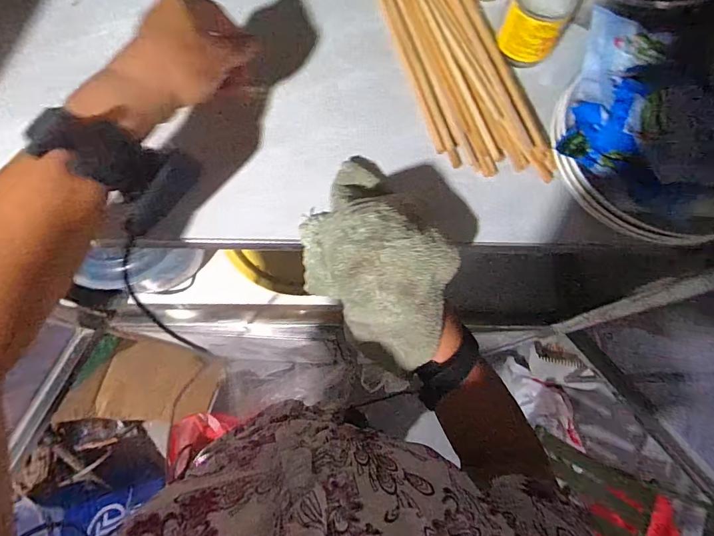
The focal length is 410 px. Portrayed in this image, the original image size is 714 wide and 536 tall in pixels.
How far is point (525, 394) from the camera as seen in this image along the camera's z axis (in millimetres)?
1445

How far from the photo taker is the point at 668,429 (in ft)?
2.007

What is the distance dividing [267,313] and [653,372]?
23.59 inches

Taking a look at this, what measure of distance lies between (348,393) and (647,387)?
0.892 meters

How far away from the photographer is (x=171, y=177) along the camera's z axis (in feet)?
0.999

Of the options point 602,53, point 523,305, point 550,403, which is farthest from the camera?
point 550,403

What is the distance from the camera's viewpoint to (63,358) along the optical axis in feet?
2.043

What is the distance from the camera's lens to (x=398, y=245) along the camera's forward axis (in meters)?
0.275

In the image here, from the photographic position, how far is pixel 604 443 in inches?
59.72

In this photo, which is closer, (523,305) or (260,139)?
(260,139)

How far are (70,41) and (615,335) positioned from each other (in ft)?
2.502

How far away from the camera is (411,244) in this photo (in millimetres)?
277

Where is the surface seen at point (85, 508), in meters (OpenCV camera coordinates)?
(-0.718, 0.638, 1.122)

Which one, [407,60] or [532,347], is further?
[532,347]

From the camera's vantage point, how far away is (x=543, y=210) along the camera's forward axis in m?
0.368

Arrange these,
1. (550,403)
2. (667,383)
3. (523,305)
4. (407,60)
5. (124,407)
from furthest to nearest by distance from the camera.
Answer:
(550,403), (124,407), (523,305), (667,383), (407,60)

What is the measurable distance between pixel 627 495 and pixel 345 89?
4.166ft

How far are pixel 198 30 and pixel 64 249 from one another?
168 millimetres

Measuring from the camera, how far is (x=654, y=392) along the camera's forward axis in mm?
588

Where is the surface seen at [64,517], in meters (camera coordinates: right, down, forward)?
(-0.747, 0.639, 1.085)

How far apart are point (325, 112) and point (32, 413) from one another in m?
0.593

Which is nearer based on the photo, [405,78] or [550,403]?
[405,78]

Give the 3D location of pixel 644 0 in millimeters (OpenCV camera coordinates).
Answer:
(298, -277, 403)
